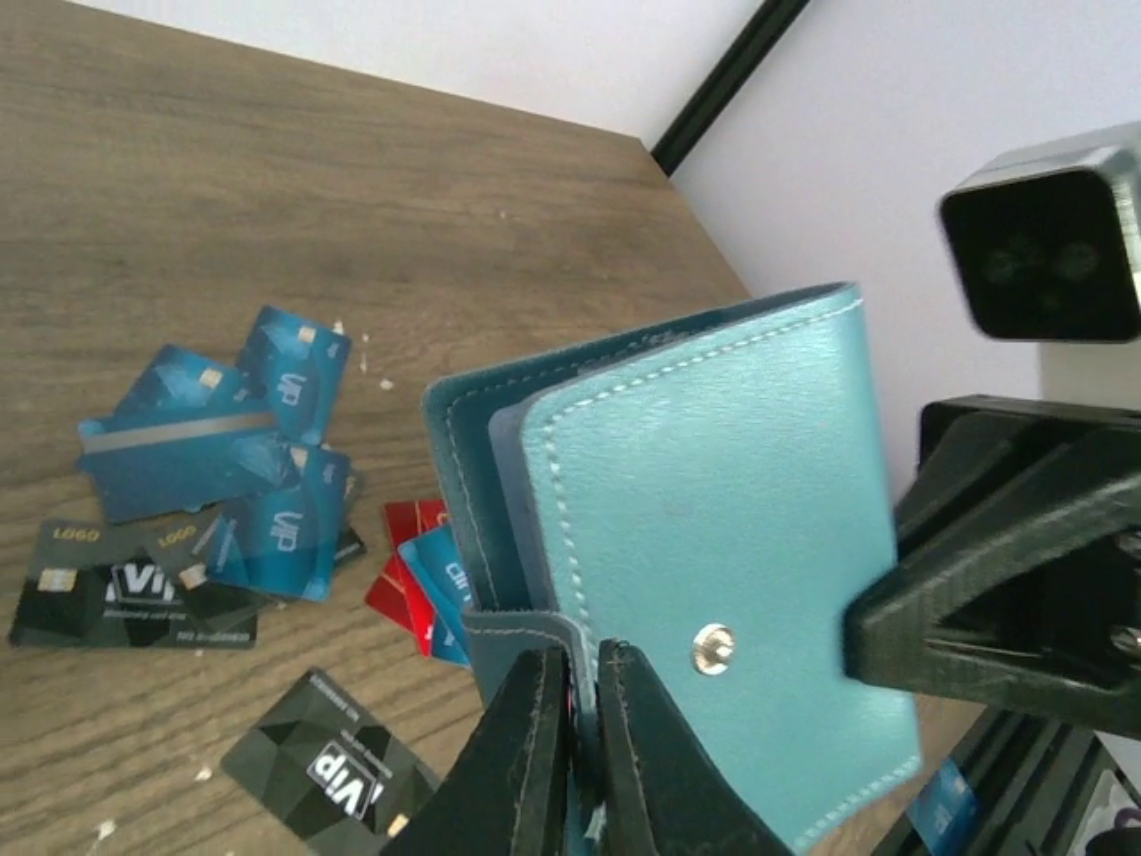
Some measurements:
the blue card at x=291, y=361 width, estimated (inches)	2.1
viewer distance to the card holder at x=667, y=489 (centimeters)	10.8
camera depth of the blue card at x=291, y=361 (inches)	15.5
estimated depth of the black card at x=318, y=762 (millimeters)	288
